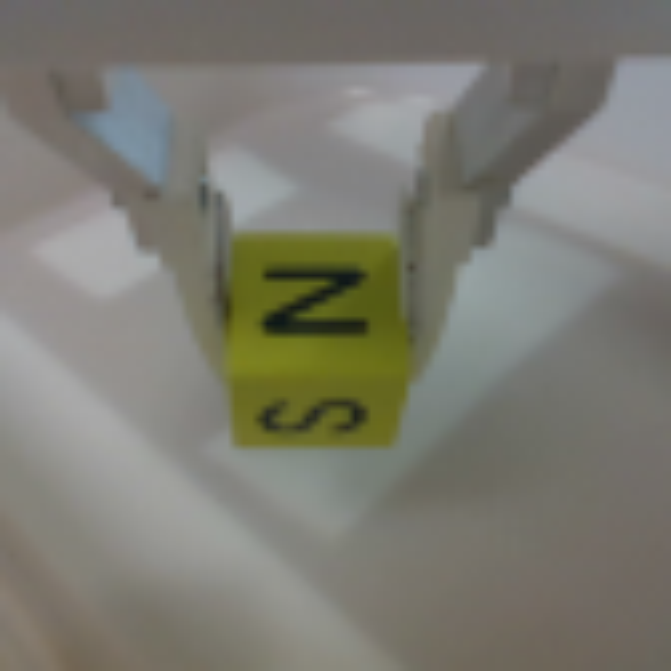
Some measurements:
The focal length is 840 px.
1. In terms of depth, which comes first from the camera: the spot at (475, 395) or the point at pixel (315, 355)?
In the comparison between the spot at (475, 395) and the point at pixel (315, 355), the closer to the camera is the point at pixel (315, 355).
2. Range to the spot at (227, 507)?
From the lens, the spot at (227, 507) is about 220 mm away.
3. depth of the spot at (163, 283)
The distance between the camera and the spot at (163, 283) comes out to 296 mm.
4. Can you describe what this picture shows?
A robotic gripper with two pale fingers holds a yellow block marked with dark letters above a pale, blurry surface.
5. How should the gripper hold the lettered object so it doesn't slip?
Squeeze it firmly from opposite sides.
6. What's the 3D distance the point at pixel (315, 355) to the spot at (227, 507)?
The estimated distance from the spot at (227, 507) to the point at pixel (315, 355) is 60 mm.
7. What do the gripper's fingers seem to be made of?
Probably plastic.
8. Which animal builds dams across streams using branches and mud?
The beaver builds dams from branches and mud.
